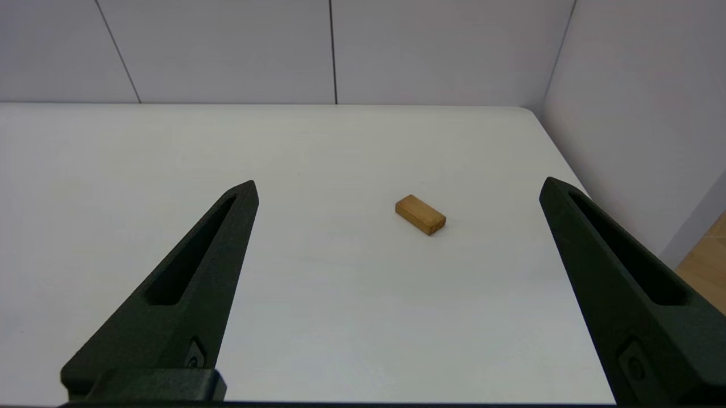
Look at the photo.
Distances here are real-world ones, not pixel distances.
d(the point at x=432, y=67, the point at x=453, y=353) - 0.505 metres
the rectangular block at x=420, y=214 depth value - 0.436 metres
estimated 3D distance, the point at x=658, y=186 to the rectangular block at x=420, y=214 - 0.258 metres
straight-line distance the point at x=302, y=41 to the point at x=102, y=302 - 0.489 metres
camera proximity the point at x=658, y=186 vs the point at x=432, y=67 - the point at x=658, y=186
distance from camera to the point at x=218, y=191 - 0.497 metres
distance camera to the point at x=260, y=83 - 0.683 metres
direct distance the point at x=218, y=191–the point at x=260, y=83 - 0.280 metres
